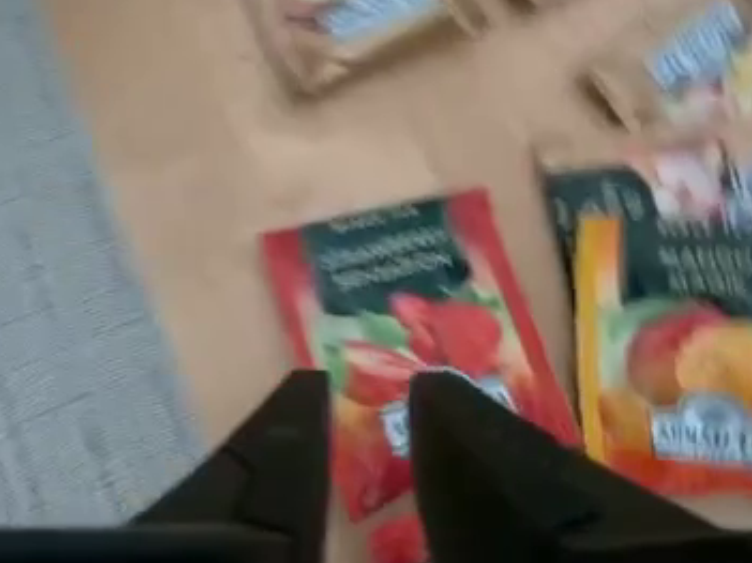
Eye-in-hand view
Q: Operator question: is the red sachet at (x=416, y=330) on the right of the gripper? Answer yes or no.
A: Yes
Q: What forward distance along the gripper's pointing direction separates the fingertips from the red sachet at (x=416, y=330)?
A: 68 mm
Q: Please report the left/right offset of the orange sachet at (x=705, y=360) from the gripper.
A: 95 mm to the right
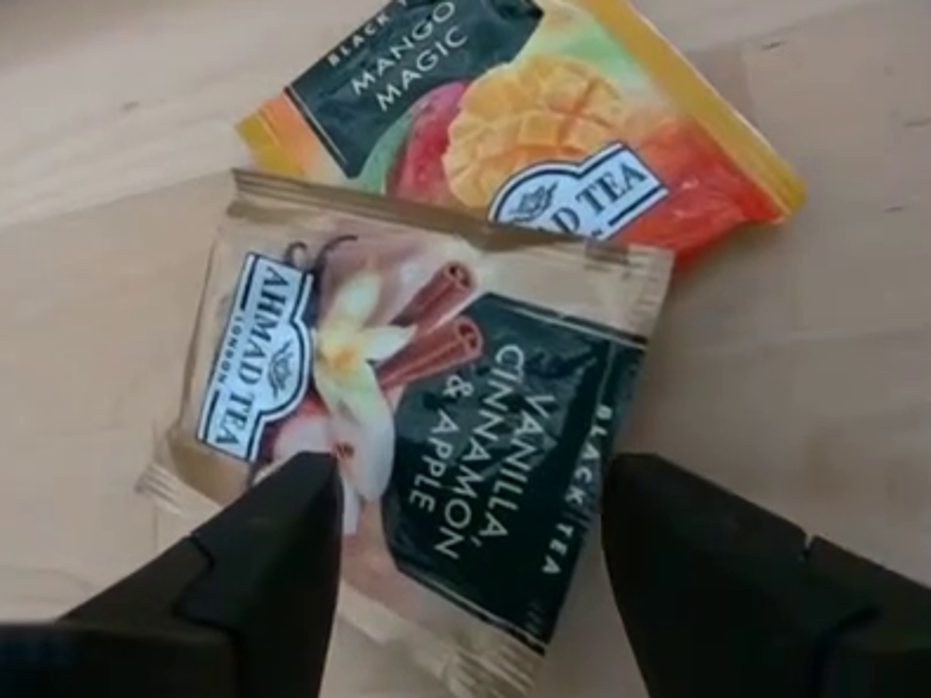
Q: Operator question: is the orange mango sachet at (x=547, y=86) on the right of the gripper? Answer yes or no.
A: Yes
Q: What forward distance along the gripper's pointing direction separates the fingertips from the orange mango sachet at (x=547, y=86)?
A: 25 mm
Q: Please report the left/right offset of the brown vanilla sachet at (x=418, y=420) from the gripper.
A: 8 mm to the left
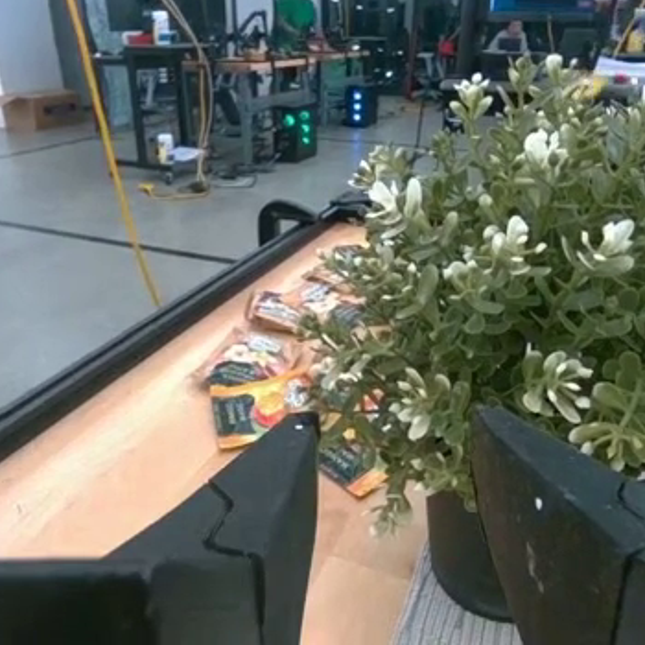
Q: Operator question: is the green potted plant at (x=605, y=332) on the right of the gripper? Answer yes or no.
A: Yes
Q: What forward distance along the gripper's pointing direction separates the fingertips from the green potted plant at (x=605, y=332)?
A: 48 mm
